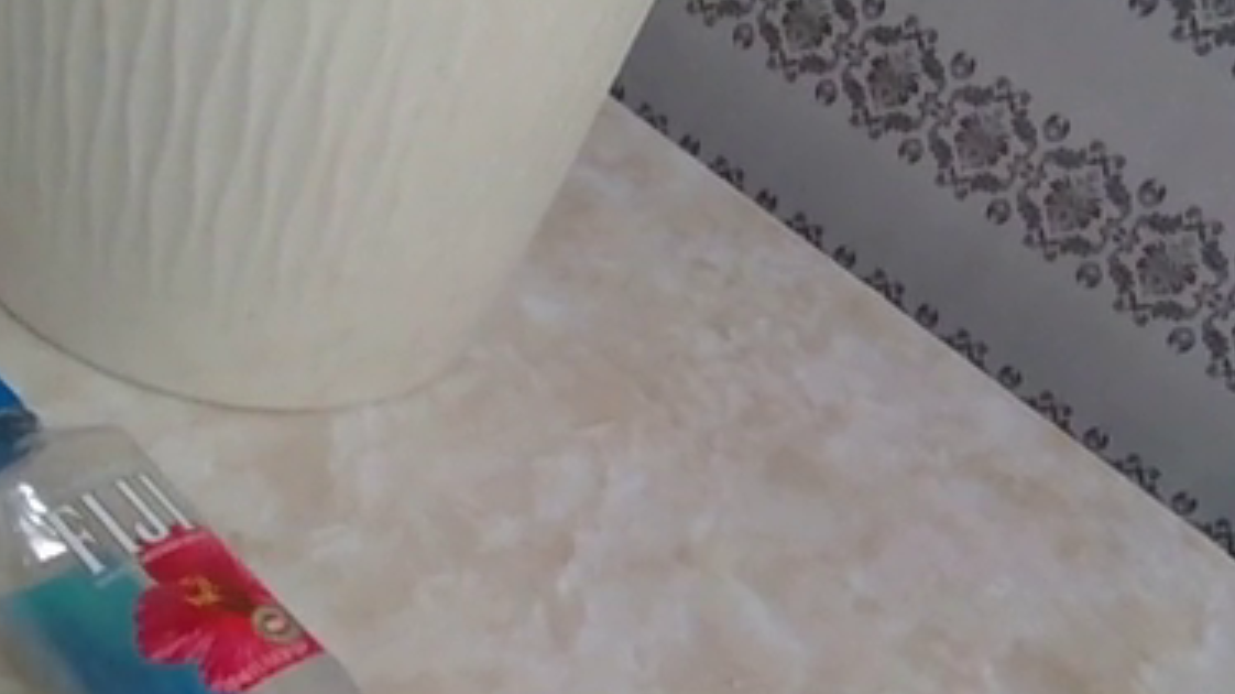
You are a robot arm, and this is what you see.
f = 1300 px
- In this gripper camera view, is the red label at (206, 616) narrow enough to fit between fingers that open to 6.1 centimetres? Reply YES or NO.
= YES
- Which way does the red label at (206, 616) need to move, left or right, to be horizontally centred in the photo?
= right
